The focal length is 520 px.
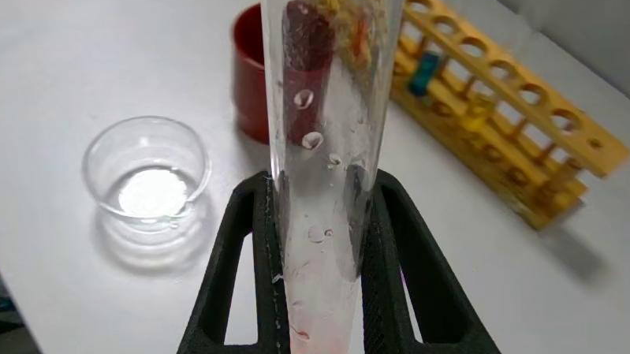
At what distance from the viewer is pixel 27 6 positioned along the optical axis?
477 millimetres

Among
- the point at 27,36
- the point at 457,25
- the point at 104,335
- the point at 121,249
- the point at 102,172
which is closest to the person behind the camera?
the point at 104,335

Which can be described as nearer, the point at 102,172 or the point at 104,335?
the point at 104,335

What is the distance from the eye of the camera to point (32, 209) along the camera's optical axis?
360 mm

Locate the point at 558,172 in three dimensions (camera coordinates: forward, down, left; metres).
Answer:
(0.404, -0.003, -0.183)

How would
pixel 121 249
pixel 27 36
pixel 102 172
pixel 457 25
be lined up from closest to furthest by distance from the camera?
pixel 121 249
pixel 102 172
pixel 457 25
pixel 27 36

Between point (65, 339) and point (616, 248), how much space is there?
42.6 centimetres

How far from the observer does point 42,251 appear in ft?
1.127

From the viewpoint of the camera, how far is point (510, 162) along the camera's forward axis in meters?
0.449

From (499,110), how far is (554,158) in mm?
65

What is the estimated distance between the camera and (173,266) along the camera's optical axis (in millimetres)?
356

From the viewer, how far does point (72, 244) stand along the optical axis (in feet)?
1.152

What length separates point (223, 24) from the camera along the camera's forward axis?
51.1cm

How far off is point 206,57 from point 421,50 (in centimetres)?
20.1

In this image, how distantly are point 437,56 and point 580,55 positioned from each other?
214 mm

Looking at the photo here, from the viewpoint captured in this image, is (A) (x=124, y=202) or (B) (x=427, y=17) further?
(B) (x=427, y=17)

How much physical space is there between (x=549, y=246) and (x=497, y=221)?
0.146 ft

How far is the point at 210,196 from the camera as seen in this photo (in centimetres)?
39.4

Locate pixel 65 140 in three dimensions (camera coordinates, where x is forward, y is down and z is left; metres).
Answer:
(0.399, -0.029, 0.201)

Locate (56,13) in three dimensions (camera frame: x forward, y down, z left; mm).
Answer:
(478, -156, 246)

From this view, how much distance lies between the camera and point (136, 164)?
15.74 inches

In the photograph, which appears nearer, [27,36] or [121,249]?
[121,249]

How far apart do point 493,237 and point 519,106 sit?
0.104 m
